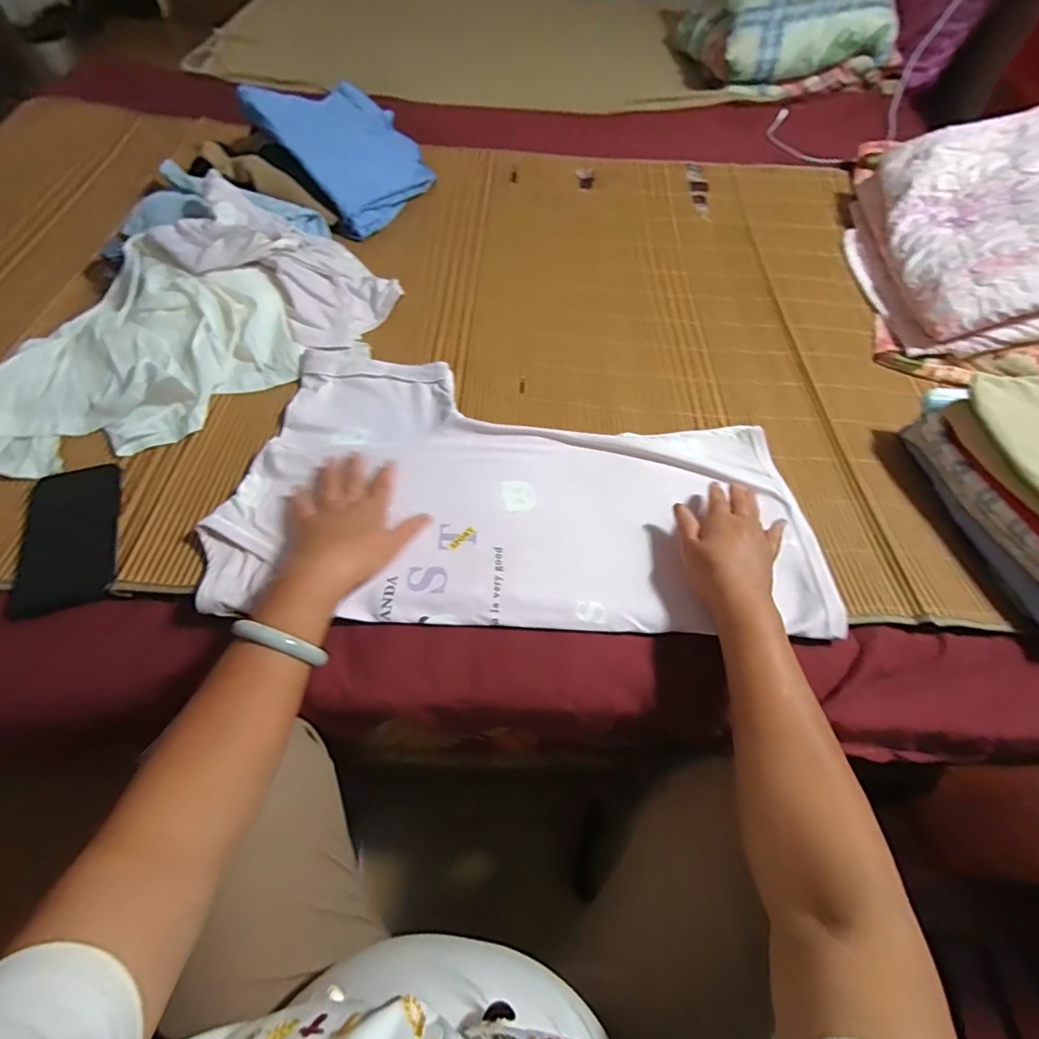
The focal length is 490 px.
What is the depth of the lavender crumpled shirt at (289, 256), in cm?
68.3
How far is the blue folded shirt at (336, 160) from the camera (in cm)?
86.6
